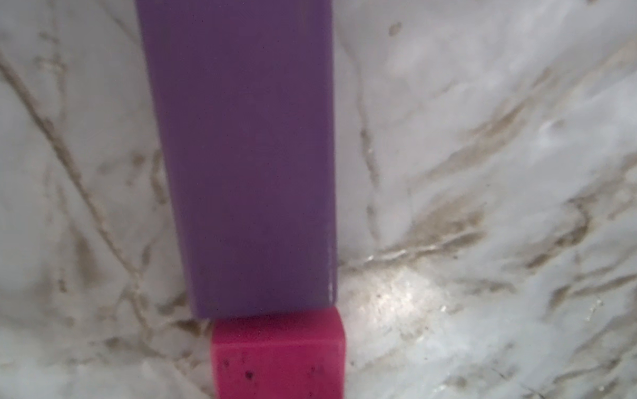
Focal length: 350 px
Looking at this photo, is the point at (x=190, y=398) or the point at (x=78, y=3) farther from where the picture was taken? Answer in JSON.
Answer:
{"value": "point at (x=190, y=398)"}
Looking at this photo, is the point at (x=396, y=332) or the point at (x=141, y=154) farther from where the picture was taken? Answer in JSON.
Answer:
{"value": "point at (x=396, y=332)"}
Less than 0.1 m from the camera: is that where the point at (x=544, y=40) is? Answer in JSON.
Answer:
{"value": true}
